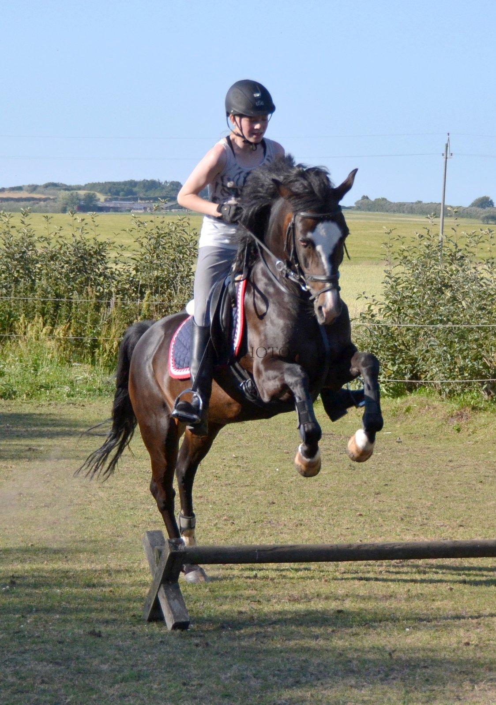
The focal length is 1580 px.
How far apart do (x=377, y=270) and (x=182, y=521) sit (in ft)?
217

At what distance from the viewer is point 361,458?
9.49 metres

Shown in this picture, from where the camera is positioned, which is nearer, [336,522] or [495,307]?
[336,522]

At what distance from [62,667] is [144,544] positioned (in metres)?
3.11

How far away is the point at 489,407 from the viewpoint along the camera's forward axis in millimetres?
23516

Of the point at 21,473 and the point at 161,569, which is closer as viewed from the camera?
the point at 161,569

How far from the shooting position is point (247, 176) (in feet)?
34.3

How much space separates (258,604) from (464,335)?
45.2 ft

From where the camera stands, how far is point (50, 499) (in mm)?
16156

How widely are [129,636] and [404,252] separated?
18894mm

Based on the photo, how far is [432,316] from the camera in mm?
24266

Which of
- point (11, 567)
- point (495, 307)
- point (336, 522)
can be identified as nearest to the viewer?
point (11, 567)

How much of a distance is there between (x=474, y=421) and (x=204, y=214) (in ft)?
42.1

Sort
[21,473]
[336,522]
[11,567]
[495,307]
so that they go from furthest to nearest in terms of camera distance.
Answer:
[495,307] → [21,473] → [336,522] → [11,567]

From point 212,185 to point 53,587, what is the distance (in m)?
2.97

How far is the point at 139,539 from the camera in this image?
1349cm

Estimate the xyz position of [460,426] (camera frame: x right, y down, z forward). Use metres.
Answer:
(3.13, 1.09, 23.20)

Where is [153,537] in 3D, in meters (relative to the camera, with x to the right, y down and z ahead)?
(-0.65, 1.28, 10.95)

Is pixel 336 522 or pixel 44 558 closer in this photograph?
pixel 44 558

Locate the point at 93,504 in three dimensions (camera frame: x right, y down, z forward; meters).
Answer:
(-1.55, 1.53, 15.84)

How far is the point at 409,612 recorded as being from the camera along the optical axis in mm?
10016

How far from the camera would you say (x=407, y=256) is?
25.9m

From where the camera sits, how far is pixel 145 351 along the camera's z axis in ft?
42.0
